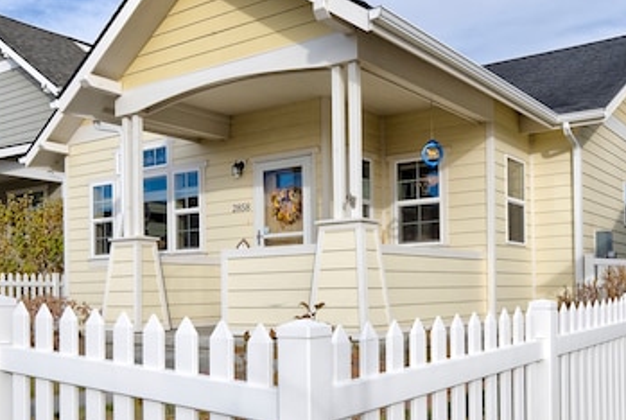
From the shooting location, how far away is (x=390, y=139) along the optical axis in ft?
36.4

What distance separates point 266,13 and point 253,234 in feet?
12.1

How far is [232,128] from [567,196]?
17.4ft

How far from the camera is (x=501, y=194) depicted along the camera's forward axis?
34.3 ft

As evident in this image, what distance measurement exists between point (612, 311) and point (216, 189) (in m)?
7.76

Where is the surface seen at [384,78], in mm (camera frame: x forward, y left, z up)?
(8171, -797, 1474)

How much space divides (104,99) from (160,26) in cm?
139

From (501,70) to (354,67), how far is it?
8.34 m

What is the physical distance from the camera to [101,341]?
2.38 meters

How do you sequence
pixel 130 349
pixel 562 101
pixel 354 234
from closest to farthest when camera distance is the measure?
pixel 130 349, pixel 354 234, pixel 562 101

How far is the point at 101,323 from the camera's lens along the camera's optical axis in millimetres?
2427

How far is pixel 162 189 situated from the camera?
12.2m

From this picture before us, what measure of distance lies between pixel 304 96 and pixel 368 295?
4022 millimetres

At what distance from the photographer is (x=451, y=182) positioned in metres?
10.5

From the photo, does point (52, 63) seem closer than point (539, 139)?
No

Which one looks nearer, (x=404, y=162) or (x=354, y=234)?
(x=354, y=234)

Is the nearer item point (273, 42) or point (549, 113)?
point (273, 42)

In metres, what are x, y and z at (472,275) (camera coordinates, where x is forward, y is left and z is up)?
(9.95, -2.20, -0.91)

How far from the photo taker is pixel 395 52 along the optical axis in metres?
8.19

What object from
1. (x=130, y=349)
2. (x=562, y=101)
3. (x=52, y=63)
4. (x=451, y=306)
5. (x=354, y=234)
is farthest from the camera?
(x=52, y=63)

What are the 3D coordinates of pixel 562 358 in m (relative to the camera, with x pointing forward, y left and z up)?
(3.58, -1.24, -0.74)

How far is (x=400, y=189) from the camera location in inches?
437

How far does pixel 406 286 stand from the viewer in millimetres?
8242
